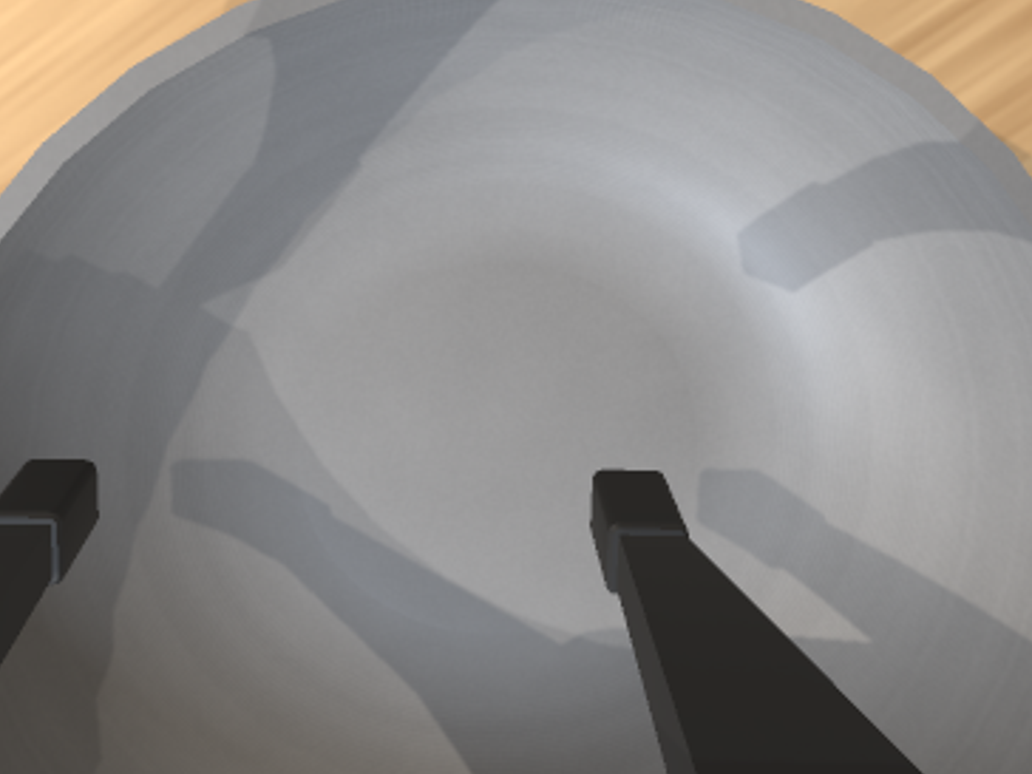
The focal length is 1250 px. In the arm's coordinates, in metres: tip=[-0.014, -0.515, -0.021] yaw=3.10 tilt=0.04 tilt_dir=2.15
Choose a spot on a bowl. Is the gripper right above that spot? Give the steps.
Bowl: at (435, 389)
Spot straight below the gripper: (353, 417)
Offset right in the image ≈ 0.012 m
Offset up in the image ≈ 0.004 m
Image right, in the arm's axes = (cos(yaw), sin(yaw)) = (cos(3.10), sin(3.10)) = (-0.999, 0.042)
Image up, in the arm's axes = (-sin(yaw), cos(yaw)) = (-0.042, -0.999)
Move = offset right × image right + offset up × image up = 0.012 × (-0.999, 0.042) + 0.004 × (-0.042, -0.999) = (-0.012, -0.003) m
New position = tip + move = (-0.014, -0.515) + (-0.012, -0.003) = (-0.026, -0.518) m
Distance to move = √((-0.012)² + (-0.003)²) = 0.012 m
Lined up (within 0.02 m)? 0.012 < 0.02, so yes
